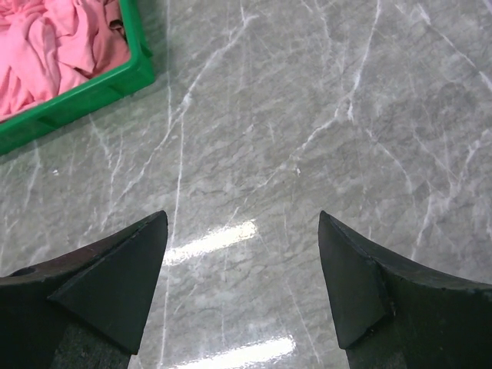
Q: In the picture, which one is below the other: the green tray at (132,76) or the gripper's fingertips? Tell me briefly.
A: In the picture, the gripper's fingertips are below the green tray at (132,76).
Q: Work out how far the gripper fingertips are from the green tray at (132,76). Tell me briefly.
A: 33.8 cm from the fingertips.
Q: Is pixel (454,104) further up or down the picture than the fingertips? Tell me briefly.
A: In the picture, pixel (454,104) appears further up.
